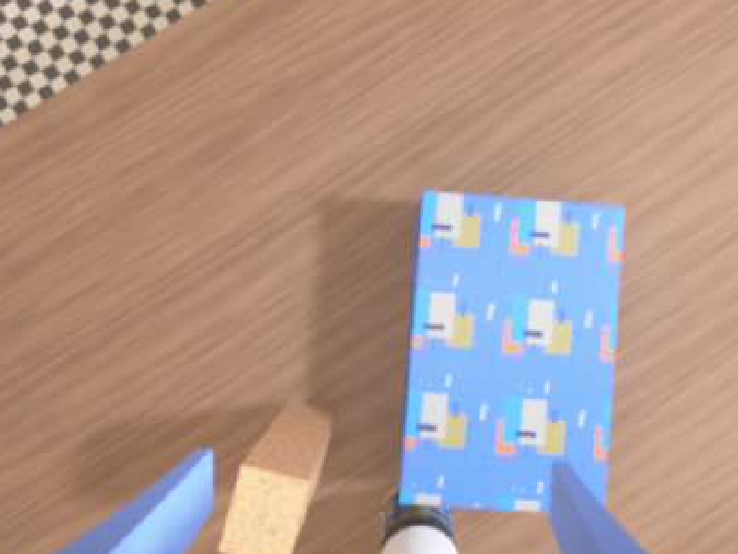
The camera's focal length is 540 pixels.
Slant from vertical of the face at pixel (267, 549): 90°
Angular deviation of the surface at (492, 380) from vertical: 90°
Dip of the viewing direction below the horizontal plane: 86°
